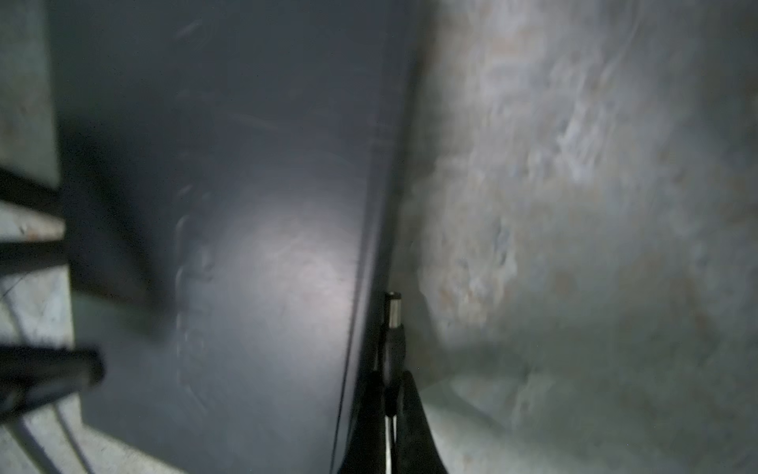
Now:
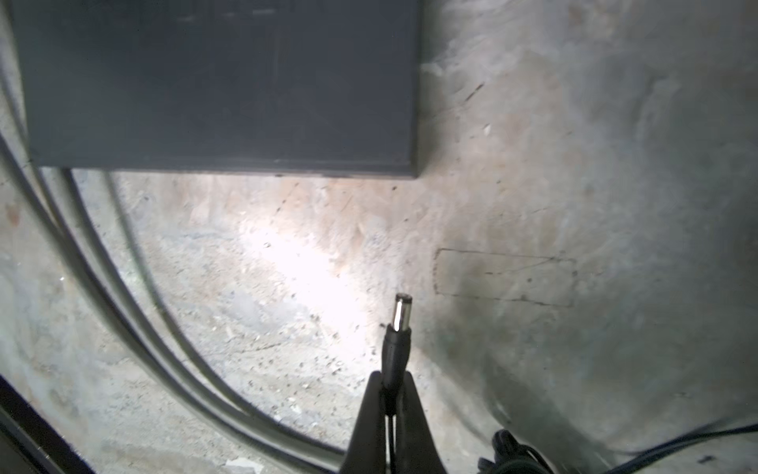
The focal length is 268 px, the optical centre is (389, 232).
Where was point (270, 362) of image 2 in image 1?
out of view
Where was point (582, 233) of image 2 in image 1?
out of view
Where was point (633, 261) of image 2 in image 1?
out of view
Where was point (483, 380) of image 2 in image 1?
out of view
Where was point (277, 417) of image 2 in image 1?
out of view
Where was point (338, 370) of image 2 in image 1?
out of view
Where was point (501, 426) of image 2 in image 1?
out of view
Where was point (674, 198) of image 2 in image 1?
out of view
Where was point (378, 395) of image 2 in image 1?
on the gripper
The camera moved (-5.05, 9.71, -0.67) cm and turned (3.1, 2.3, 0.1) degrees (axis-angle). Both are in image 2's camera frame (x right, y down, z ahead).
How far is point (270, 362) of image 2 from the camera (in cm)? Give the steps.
Same point in image 1: out of view, so can't triangulate
Estimated depth ~ 13.3 cm
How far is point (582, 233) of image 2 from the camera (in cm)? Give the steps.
Same point in image 1: out of view, so can't triangulate
Estimated depth ~ 10.3 cm
